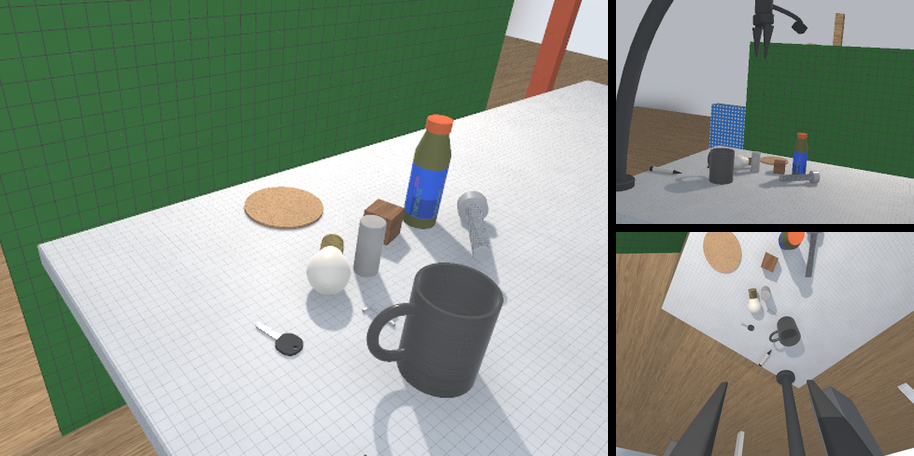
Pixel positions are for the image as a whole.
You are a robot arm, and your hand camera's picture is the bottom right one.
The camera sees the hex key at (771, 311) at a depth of 0.47 m.
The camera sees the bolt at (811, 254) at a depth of 0.36 m.
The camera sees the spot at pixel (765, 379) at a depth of 1.63 m.
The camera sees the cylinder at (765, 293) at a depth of 0.38 m.
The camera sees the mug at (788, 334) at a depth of 0.51 m.
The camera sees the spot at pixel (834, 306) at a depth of 0.46 m.
